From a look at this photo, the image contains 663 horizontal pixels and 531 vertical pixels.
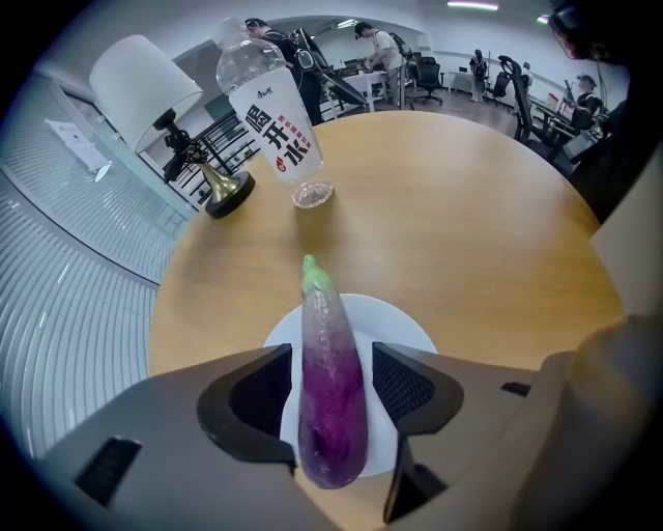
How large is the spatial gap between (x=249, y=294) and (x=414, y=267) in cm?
18.6

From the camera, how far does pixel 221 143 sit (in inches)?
77.64

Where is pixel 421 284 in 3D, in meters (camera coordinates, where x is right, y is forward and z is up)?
(0.081, 0.129, -0.017)

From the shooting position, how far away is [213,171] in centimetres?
24.7

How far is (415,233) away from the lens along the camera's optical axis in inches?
6.00

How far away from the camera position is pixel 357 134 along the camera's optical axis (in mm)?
296

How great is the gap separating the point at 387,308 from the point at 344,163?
25.1 cm

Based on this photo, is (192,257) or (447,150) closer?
(447,150)

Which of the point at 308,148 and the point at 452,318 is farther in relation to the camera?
the point at 308,148

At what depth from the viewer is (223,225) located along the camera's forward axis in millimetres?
268

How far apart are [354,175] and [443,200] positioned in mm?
133

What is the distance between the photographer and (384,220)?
17.0 cm

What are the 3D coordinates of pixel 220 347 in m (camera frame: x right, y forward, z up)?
(-0.135, 0.154, -0.099)

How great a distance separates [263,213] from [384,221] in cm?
19.2

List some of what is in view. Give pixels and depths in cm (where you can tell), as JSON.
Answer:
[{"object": "small white plate", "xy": [400, 320], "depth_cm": 11.3}, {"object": "purple eggplant", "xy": [333, 384]}]

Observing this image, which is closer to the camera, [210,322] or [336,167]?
[210,322]

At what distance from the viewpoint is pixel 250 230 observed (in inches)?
9.07

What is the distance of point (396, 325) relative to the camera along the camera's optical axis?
0.371 feet
